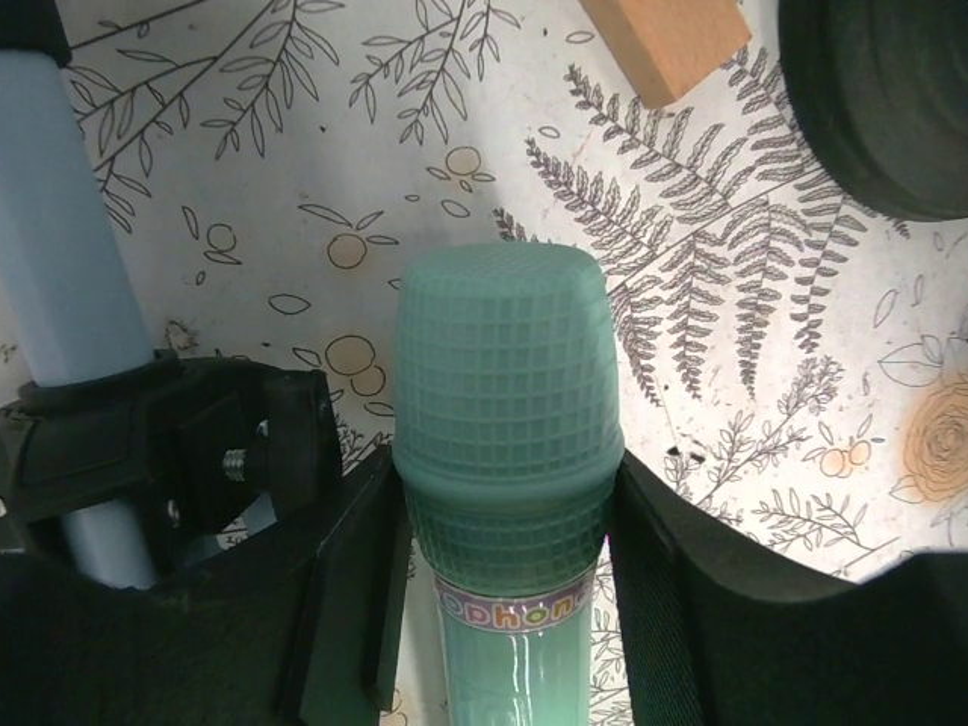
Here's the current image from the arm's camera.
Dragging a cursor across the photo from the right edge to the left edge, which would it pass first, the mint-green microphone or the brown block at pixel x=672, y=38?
the brown block
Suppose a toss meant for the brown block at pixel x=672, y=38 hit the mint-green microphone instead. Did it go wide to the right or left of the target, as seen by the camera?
left
